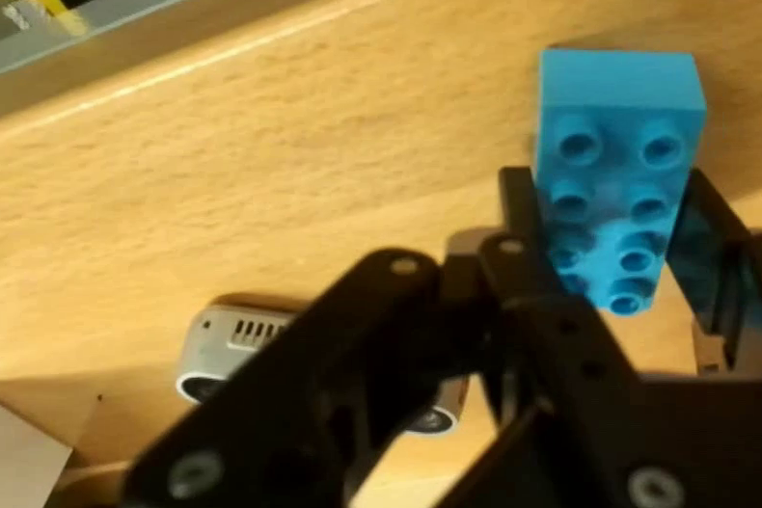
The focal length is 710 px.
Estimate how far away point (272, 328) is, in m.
0.214
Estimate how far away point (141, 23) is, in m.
0.194
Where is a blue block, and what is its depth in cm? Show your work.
Location: (623, 107)
Opposite edges: (534, 176), (684, 186)
Apparent size = √((684 - 534)² + (186 - 176)²) = 150 px
Physical size ≈ 3.1 cm
Depth = focal length · physical size / apparent size = 710 · 3.1 / 150 = 14.7 cm
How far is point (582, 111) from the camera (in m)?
0.136
